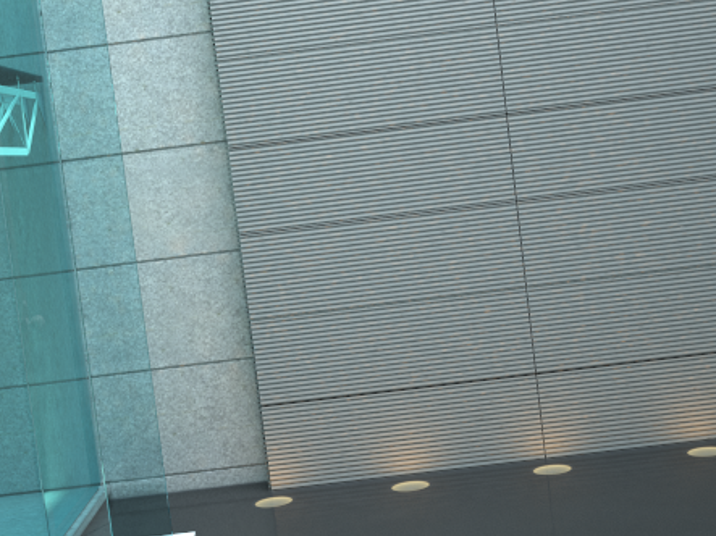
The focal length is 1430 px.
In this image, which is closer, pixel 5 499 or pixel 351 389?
pixel 5 499

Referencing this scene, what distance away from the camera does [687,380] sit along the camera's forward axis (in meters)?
5.15

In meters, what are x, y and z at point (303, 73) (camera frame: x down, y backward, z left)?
(-0.69, -5.05, 0.19)

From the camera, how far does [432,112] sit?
5.06m

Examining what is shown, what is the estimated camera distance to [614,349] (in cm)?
513

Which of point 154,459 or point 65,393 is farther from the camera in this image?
point 154,459

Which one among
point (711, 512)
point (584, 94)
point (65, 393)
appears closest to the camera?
point (65, 393)

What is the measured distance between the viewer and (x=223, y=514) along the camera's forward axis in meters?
4.89

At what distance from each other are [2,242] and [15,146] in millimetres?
232

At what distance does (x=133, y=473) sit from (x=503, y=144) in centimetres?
175

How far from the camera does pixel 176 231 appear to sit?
207 inches

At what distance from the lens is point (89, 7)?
168 inches

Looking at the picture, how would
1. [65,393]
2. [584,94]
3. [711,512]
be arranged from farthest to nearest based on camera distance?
[584,94], [711,512], [65,393]

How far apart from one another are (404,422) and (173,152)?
130 centimetres

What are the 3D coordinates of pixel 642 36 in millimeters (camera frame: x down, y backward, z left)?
(-813, -5054, -996)

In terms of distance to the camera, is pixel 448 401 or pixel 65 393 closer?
pixel 65 393

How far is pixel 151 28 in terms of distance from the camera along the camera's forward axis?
521cm

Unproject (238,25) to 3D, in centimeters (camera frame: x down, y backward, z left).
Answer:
(-86, -503, 42)

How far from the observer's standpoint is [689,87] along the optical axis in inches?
200

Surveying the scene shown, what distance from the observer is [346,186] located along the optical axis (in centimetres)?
508

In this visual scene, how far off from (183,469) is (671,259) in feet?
6.37

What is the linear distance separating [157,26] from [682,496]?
8.10ft

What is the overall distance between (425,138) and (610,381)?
109 cm
